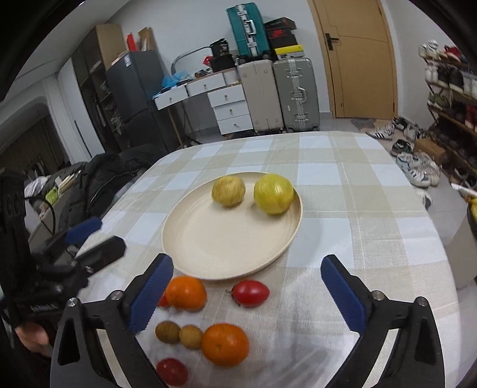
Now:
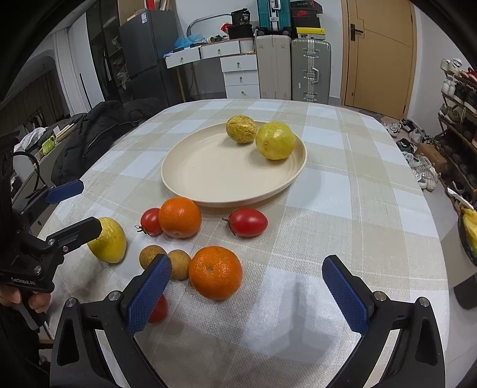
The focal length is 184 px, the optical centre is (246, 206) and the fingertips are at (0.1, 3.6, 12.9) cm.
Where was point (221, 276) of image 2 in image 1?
[230, 350]
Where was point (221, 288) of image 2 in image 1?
[231, 359]
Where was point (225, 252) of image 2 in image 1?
[231, 329]
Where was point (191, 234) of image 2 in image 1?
[199, 307]
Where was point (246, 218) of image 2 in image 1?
[248, 291]
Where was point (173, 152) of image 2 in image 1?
[170, 218]
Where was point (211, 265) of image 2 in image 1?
[220, 343]
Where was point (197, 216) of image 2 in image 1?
[202, 293]
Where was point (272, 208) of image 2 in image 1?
[273, 272]
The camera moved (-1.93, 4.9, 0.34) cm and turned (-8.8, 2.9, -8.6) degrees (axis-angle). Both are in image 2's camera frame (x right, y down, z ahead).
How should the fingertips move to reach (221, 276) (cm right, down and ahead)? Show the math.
In image 1: (230, 350)
Lens distortion: too large to triangulate
Depth: about 13.3 cm
Right of the camera: about -1.9 cm
Down from the camera: about 5.4 cm
Offset = (right, down, depth) - fingertips = (-1.9, 5.4, 13.3) - (0.1, 3.6, 12.9) = (-2.0, 1.8, 0.4) cm
Between the fingers? maybe
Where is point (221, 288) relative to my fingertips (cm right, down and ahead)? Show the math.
In image 1: (231, 359)
Lens distortion: too large to triangulate
Depth: about 13.2 cm
Right of the camera: about -2.0 cm
Down from the camera: about 6.3 cm
Offset = (right, down, depth) - fingertips = (-2.0, 6.3, 13.2) - (0.1, 3.6, 12.9) = (-2.1, 2.7, 0.3) cm
Between the fingers? no
